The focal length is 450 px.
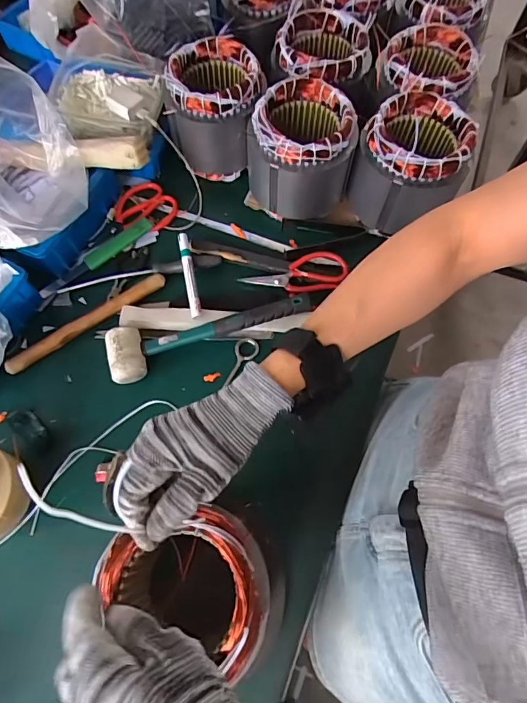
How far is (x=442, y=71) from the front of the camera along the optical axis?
67.5 cm

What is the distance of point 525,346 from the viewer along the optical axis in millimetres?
234

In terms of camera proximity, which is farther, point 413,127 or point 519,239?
point 413,127

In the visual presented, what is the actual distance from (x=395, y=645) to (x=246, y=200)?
0.610 m

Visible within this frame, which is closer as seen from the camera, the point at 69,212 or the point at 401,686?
the point at 401,686

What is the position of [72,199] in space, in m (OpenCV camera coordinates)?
(-0.264, -0.210, 0.606)

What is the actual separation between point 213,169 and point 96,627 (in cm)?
64.6

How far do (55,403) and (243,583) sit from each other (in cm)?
37.3

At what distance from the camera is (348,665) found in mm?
524

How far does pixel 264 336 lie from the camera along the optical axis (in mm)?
643

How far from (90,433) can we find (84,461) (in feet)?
0.119

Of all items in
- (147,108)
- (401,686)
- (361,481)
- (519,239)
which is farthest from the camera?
(147,108)

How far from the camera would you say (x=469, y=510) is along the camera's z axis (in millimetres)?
294

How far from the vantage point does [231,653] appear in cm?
36.6

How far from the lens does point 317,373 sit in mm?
358

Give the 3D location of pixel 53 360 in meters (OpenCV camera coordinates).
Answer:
(-0.299, 0.012, 0.636)

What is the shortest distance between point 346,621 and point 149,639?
1.162 ft

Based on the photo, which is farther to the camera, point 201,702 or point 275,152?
point 275,152

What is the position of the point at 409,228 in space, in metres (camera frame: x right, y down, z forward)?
(0.121, -0.103, 0.373)

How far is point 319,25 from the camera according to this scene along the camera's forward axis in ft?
2.294

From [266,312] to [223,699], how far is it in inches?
17.66

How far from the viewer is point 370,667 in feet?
1.571

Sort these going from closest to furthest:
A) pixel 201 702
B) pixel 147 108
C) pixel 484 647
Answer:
pixel 201 702 → pixel 484 647 → pixel 147 108
